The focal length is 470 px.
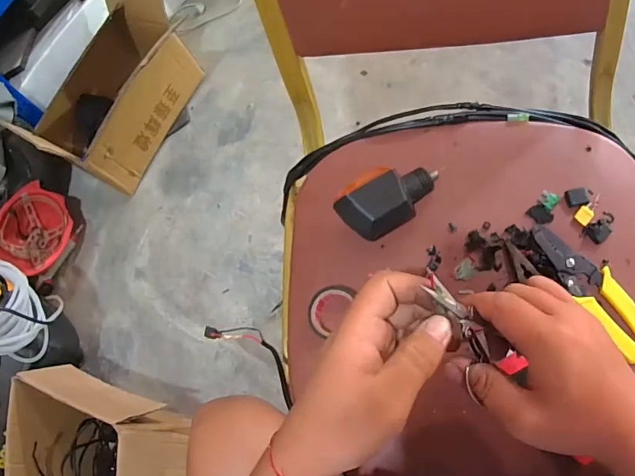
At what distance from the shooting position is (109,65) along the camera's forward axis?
1155mm

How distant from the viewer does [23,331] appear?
796mm

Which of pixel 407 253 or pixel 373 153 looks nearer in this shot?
pixel 407 253

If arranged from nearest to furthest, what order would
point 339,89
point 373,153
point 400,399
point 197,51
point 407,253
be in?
point 400,399 → point 407,253 → point 373,153 → point 339,89 → point 197,51

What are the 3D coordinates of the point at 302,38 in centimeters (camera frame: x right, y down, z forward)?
(-2.6, -24.5, 54.8)

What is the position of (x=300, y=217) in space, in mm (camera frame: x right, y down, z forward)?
(-18, -21, 500)

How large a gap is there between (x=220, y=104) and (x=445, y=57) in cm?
57.8

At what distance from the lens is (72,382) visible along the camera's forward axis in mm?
765

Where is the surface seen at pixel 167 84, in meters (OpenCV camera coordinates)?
(-0.394, -0.379, 1.110)

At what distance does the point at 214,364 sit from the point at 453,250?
2.186 feet

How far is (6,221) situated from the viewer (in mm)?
1044

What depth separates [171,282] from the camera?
3.435 ft

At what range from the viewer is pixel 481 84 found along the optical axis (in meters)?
0.970

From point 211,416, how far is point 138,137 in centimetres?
86.3

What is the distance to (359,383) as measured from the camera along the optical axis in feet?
0.787

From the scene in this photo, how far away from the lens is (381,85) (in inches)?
41.32

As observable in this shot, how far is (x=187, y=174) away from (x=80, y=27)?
577 millimetres

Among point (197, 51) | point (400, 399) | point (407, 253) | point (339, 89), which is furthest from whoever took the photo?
point (197, 51)

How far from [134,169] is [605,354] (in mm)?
1126

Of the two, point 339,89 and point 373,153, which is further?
point 339,89

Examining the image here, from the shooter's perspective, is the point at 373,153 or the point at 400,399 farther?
the point at 373,153

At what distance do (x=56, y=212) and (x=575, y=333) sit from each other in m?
1.252

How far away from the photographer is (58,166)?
3.898 ft
